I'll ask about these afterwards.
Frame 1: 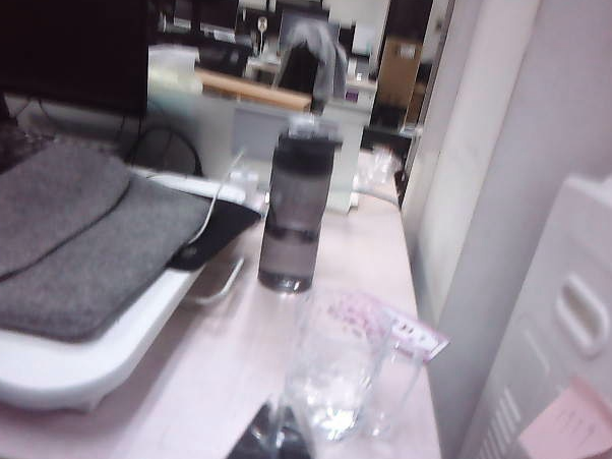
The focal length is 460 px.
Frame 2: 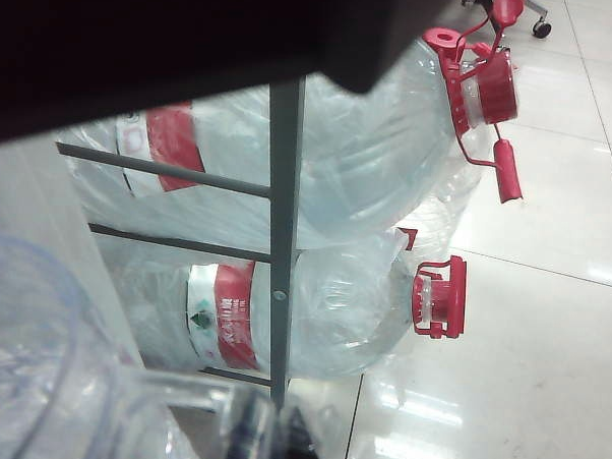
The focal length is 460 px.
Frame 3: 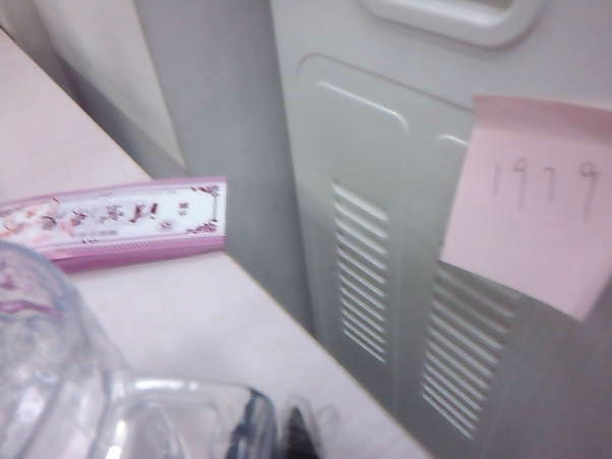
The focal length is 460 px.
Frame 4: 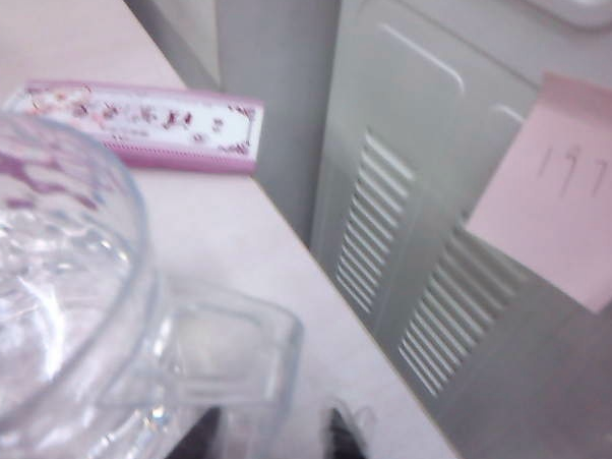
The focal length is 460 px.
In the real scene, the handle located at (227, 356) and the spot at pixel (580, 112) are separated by six inches, point to point.
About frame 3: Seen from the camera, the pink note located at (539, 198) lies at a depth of seven inches.
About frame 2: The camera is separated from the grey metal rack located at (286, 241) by sixteen inches.
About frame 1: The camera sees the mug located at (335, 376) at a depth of fourteen inches.
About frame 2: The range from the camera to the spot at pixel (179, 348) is twenty-six inches.
